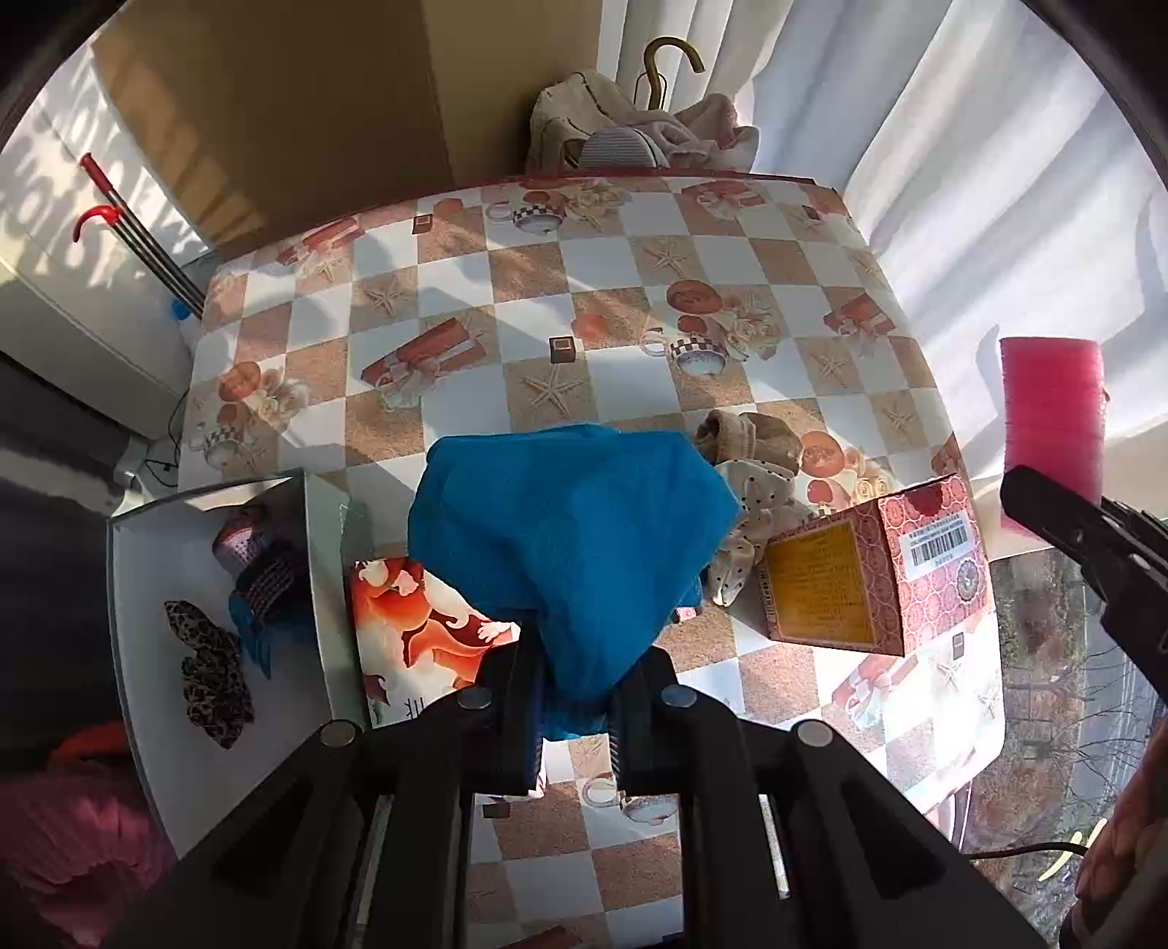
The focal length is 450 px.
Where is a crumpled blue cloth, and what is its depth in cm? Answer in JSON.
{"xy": [570, 541], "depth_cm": 8.8}
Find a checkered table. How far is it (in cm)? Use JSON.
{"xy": [585, 293], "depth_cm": 36.0}
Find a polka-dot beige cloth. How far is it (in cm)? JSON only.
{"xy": [752, 512], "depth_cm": 26.0}
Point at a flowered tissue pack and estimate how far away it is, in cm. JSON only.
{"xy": [417, 636], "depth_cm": 22.8}
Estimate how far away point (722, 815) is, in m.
0.050
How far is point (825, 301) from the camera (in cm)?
37.6
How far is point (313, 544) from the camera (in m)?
0.210
